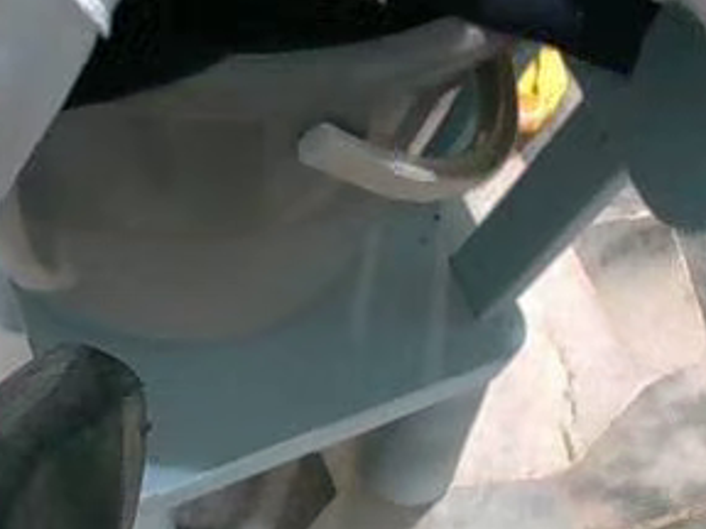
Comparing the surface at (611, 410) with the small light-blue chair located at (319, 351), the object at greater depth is the surface at (611, 410).
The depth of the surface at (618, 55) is 31.1 centimeters.
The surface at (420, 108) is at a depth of 32.6 centimeters.
